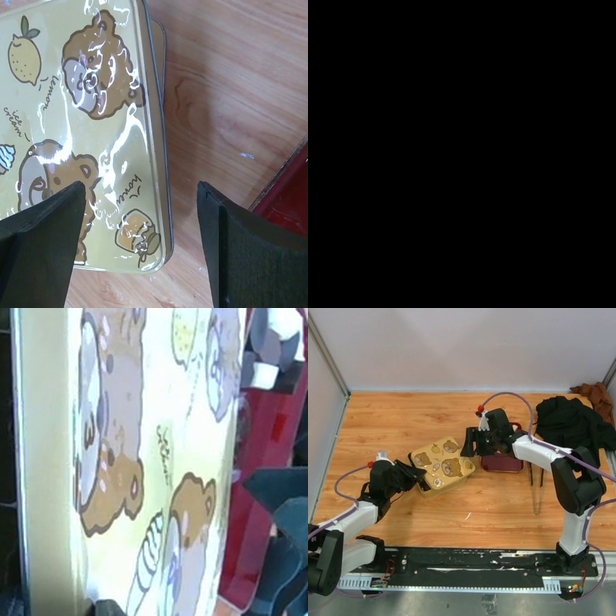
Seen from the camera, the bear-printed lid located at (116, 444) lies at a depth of 14.5cm.
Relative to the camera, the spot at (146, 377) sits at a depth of 16.4cm.
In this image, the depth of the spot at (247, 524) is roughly 50.3cm.
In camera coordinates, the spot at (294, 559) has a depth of 52.3cm.
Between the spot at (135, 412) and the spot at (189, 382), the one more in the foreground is the spot at (135, 412).
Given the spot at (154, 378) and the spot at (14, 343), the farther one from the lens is the spot at (154, 378).
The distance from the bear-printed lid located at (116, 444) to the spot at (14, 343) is 4.0cm.
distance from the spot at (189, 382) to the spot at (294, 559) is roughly 35.4cm
